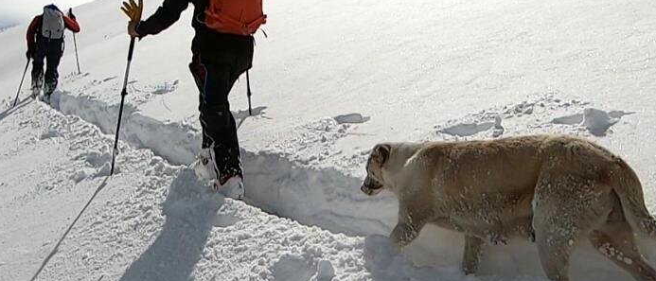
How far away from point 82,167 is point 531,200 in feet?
16.9

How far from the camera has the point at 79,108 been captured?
402 inches

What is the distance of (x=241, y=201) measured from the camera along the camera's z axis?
5.36m

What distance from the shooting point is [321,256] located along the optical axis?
4.16 m

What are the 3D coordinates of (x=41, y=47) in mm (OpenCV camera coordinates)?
(-5881, -1895, 13572)

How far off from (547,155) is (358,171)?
1571mm

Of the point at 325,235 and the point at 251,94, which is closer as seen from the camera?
the point at 325,235

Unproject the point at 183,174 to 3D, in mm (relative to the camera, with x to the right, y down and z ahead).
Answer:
(-1294, 301, 5973)

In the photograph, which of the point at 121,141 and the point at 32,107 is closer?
the point at 121,141

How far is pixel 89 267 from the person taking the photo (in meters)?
4.97

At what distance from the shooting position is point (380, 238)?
13.7ft

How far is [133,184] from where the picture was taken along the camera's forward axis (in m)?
6.28

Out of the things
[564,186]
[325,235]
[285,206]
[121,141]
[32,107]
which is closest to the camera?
[564,186]

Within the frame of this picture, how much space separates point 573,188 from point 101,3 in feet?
159

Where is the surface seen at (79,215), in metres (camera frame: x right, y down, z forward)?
(-2.19, 0.66, 5.91)

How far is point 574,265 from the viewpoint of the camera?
381cm

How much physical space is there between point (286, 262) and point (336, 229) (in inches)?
30.6

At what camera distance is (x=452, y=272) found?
3.83 meters

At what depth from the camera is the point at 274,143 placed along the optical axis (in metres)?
6.00

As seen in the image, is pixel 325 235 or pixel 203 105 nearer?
pixel 325 235

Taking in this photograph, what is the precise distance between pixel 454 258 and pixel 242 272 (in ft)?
4.42

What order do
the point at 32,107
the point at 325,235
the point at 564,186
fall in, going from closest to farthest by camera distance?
the point at 564,186
the point at 325,235
the point at 32,107

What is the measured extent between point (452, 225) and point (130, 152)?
4259 millimetres
